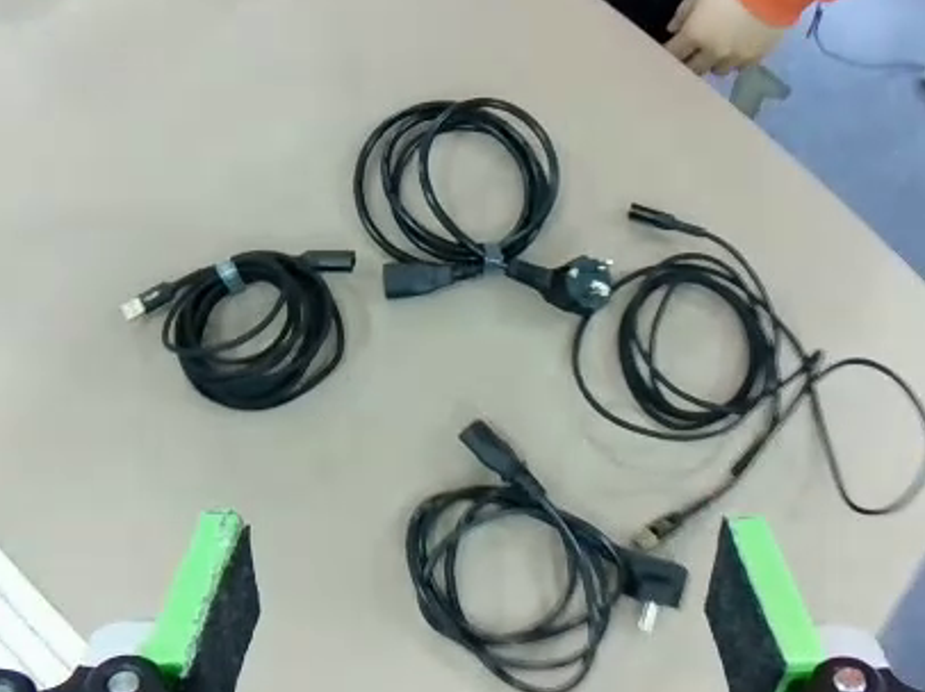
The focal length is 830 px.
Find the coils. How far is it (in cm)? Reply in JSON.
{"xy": [256, 328], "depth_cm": 52.1}
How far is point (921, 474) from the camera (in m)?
0.551
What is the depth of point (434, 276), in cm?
53.3
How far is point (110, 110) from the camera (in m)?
0.559
